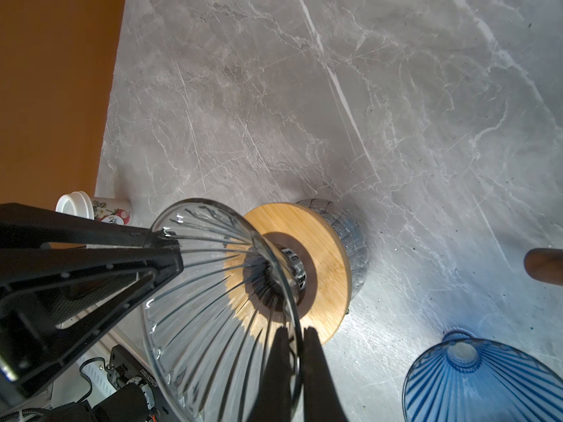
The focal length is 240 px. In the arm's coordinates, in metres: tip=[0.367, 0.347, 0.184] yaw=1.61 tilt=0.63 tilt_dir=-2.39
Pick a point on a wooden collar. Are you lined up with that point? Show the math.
Wooden collar: pixel (323, 248)
Spot straight below the gripper: (340, 289)
Offset right in the picture ≈ -0.011 m
Offset up in the picture ≈ 0.023 m
Picture right, in the arm's axes = (cos(yaw), sin(yaw)) = (cos(1.61), sin(1.61)) = (-0.039, 0.999)
Picture up, in the arm's axes = (-sin(yaw), cos(yaw)) = (-0.999, -0.039)
Move = offset right × picture right + offset up × picture up = -0.011 × (-0.039, 0.999) + 0.023 × (-0.999, -0.039) = (-0.023, -0.012) m
Goal = tip + move = (0.367, 0.347) + (-0.023, -0.012) = (0.344, 0.335) m
Length of the move = √((-0.023)² + (-0.012)²) = 0.026 m
Lined up (within 0.02 m)? 0.026 ≥ 0.02, so no
